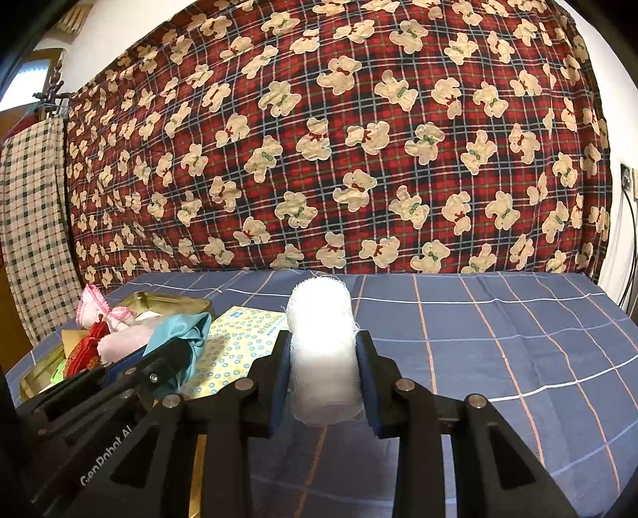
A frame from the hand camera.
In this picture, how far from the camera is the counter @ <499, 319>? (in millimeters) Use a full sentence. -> The z-distance from the camera to the counter @ <499, 319> is 264 millimeters.
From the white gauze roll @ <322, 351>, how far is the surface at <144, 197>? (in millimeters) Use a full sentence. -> A string stretched from the white gauze roll @ <322, 351> to the surface at <144, 197> would measure 611 millimeters.
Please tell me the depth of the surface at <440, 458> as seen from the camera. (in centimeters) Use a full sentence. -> From where the picture was taken, the surface at <440, 458> is about 4.3 centimeters away.
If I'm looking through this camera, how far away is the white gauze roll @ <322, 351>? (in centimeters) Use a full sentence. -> Relative to the camera, the white gauze roll @ <322, 351> sits at a depth of 10.1 centimeters.
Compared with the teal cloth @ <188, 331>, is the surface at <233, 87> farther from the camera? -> yes
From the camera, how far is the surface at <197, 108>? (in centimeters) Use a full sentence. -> The camera is separated from the surface at <197, 108> by 35.8 centimeters.
